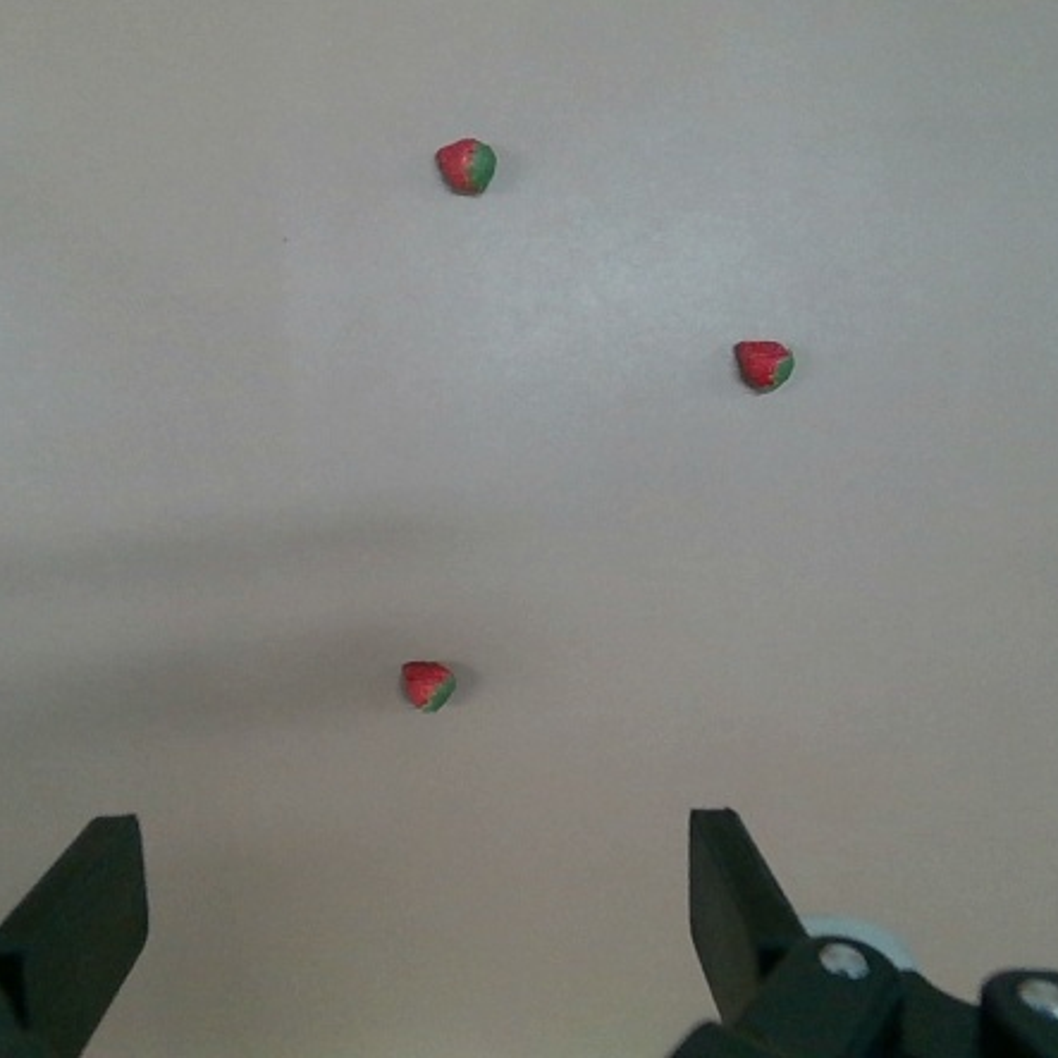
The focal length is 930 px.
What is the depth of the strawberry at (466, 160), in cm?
57.1
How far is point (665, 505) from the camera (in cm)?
62.5
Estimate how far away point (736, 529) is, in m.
0.627
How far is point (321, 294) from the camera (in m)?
0.607
